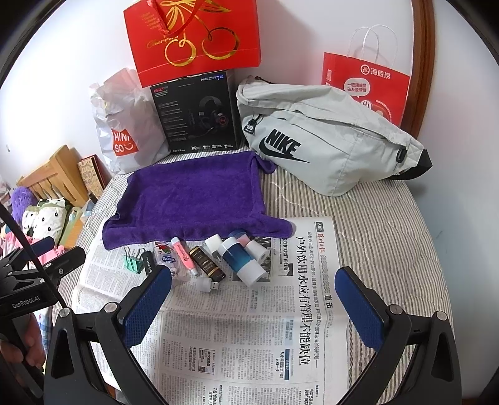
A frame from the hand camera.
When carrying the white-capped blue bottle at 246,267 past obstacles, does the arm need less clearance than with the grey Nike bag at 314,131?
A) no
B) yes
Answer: B)
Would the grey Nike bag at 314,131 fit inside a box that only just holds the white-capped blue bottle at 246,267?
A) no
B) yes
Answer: A)
